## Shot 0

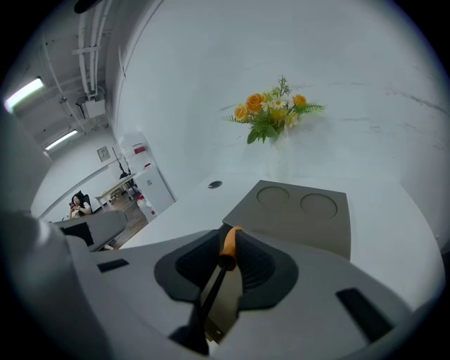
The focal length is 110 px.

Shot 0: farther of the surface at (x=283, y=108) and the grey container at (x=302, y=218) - The surface at (x=283, y=108).
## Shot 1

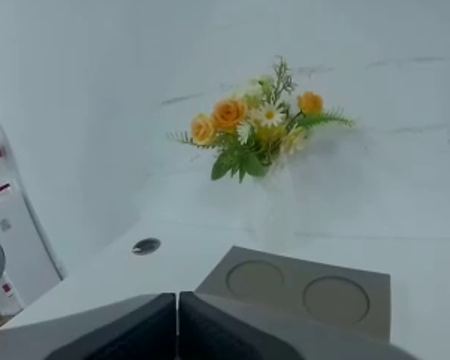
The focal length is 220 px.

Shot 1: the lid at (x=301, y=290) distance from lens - 0.262m.
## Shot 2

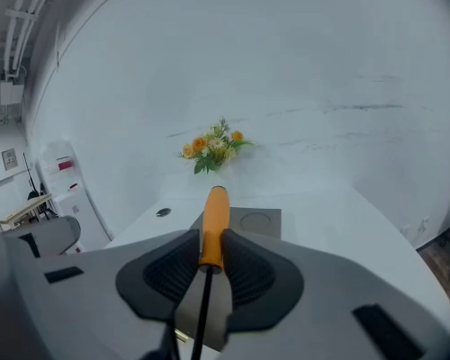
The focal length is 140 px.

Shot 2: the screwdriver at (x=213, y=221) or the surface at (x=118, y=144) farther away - The surface at (x=118, y=144).
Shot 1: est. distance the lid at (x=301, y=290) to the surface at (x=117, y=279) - 0.319m.
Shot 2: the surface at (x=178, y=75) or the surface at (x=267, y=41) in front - The surface at (x=267, y=41).
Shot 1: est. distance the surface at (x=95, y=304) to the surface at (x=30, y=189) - 0.927m.
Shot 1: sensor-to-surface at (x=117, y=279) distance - 0.374m.
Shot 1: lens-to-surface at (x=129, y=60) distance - 0.438m.
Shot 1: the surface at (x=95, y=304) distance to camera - 0.316m.
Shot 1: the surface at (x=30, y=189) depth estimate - 0.863m.
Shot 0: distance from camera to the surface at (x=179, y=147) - 0.664m.
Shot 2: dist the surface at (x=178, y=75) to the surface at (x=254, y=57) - 0.275m.
